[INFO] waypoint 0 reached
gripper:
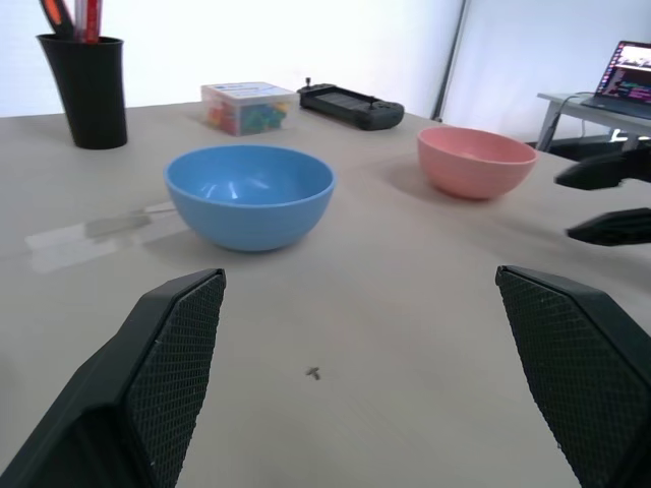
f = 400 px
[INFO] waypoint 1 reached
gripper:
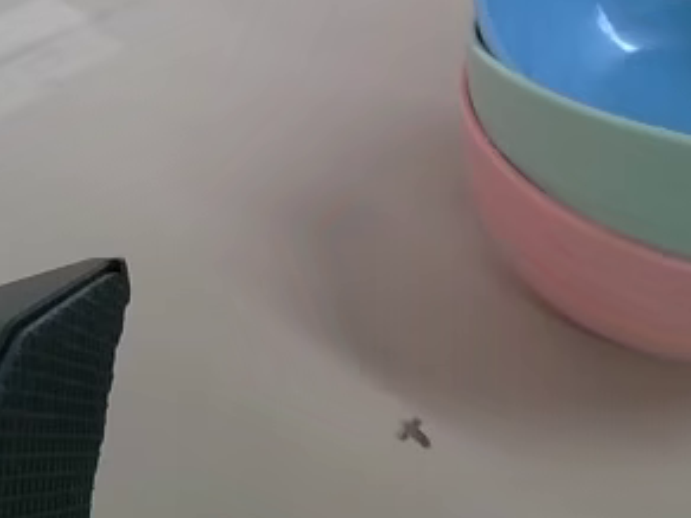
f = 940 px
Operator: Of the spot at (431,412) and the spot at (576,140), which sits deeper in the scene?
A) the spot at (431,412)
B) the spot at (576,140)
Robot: A)
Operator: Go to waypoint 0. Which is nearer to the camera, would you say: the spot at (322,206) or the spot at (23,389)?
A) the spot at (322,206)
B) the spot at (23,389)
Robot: B)
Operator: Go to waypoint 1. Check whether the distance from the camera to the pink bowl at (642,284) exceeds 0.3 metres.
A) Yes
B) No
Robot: B)
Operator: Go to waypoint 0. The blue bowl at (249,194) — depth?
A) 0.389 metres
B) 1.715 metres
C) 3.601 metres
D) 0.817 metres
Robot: A)
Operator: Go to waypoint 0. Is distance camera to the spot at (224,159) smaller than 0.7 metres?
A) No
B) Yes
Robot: B)
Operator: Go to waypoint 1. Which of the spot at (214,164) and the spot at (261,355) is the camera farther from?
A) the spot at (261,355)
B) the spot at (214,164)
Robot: B)
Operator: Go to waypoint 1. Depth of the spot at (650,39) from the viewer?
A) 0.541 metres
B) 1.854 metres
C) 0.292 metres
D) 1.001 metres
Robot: C)
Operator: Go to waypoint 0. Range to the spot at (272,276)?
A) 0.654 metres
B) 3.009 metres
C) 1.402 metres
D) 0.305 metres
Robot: D)
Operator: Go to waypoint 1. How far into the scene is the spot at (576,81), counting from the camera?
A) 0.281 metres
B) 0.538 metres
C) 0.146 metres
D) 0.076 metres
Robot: A)
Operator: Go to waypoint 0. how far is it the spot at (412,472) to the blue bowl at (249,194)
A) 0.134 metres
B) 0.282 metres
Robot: B)
